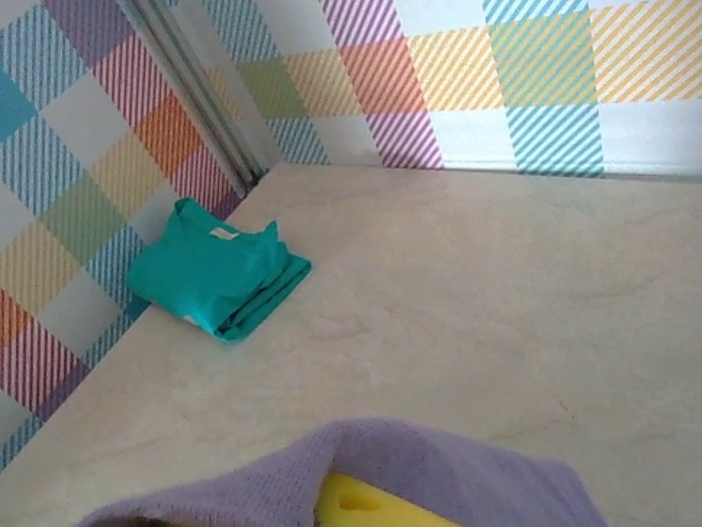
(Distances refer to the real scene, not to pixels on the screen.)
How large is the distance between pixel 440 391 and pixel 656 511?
0.554 feet

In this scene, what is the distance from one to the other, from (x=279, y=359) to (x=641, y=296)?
1.062 ft

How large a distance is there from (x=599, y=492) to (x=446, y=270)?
0.249 metres

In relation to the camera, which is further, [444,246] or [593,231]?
[444,246]

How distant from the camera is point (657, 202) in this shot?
534mm

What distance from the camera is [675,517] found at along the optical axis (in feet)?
1.156

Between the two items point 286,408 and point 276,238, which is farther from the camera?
point 276,238

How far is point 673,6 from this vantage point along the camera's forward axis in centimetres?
45.7

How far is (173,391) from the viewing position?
58.8 centimetres

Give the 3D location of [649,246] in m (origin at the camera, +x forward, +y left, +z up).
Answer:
(0.504, -0.251, 0.014)

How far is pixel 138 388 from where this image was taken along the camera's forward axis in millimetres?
612

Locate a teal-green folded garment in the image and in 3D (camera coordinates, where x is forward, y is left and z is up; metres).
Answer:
[219, 278], at (0.621, 0.145, -0.016)

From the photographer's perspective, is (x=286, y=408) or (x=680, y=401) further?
(x=286, y=408)

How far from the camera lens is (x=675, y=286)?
467 millimetres

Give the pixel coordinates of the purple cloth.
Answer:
[451,471]

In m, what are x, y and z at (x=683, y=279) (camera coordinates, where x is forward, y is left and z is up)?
(0.469, -0.260, -0.013)

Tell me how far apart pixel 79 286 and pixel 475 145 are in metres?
0.513

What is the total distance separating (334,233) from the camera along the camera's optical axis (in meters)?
0.683

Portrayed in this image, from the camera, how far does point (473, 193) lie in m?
0.639
